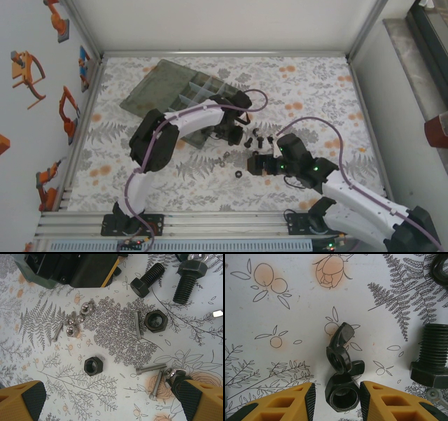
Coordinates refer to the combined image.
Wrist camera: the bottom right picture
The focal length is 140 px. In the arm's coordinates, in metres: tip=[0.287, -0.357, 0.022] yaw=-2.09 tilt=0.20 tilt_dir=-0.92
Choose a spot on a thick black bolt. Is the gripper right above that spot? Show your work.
Thick black bolt: pixel (434, 355)
Where the gripper would land: (337, 388)
Offset right in the image ≈ 0.062 m
Offset up in the image ≈ 0.023 m
Image right, in the arm's axes = (cos(yaw), sin(yaw)) = (cos(-2.09), sin(-2.09)) = (-0.496, -0.868)
Image up, in the arm's axes = (-sin(yaw), cos(yaw)) = (0.868, -0.496)
Move = offset right · image right + offset up · image up = 0.062 · (-0.496, -0.868) + 0.023 · (0.868, -0.496) = (-0.011, -0.065) m
Target = tip + move = (0.287, -0.357) + (-0.011, -0.065) = (0.276, -0.422) m
Length of the move = √((-0.011)² + (-0.065)²) = 0.066 m
Lined up (within 0.02 m)? 0.066 ≥ 0.02, so no
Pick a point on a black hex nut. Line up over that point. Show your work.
Black hex nut: pixel (342, 396)
Where the gripper would land: (337, 388)
Offset right in the image ≈ 0.003 m
Offset up in the image ≈ -0.012 m
Image right, in the arm's axes = (cos(yaw), sin(yaw)) = (cos(-2.09), sin(-2.09)) = (-0.496, -0.868)
Image up, in the arm's axes = (-sin(yaw), cos(yaw)) = (0.868, -0.496)
Move = offset right · image right + offset up · image up = 0.003 · (-0.496, -0.868) + (-0.012) · (0.868, -0.496) = (-0.012, 0.003) m
Target = tip + move = (0.287, -0.357) + (-0.012, 0.003) = (0.275, -0.354) m
Length of the move = √((-0.012)² + 0.003²) = 0.012 m
Lined up already (within 0.02 m)? 0.012 < 0.02, so yes
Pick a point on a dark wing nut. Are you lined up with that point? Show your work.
Dark wing nut: pixel (342, 348)
Where the gripper would land: (337, 388)
Offset right in the image ≈ 0.002 m
Offset up in the image ≈ 0.030 m
Image right, in the arm's axes = (cos(yaw), sin(yaw)) = (cos(-2.09), sin(-2.09)) = (-0.496, -0.868)
Image up, in the arm's axes = (-sin(yaw), cos(yaw)) = (0.868, -0.496)
Move = offset right · image right + offset up · image up = 0.002 · (-0.496, -0.868) + 0.030 · (0.868, -0.496) = (0.025, -0.017) m
Target = tip + move = (0.287, -0.357) + (0.025, -0.017) = (0.312, -0.374) m
Length of the move = √(0.025² + (-0.017)²) = 0.030 m
Lined up (within 0.02 m)? 0.030 ≥ 0.02, so no
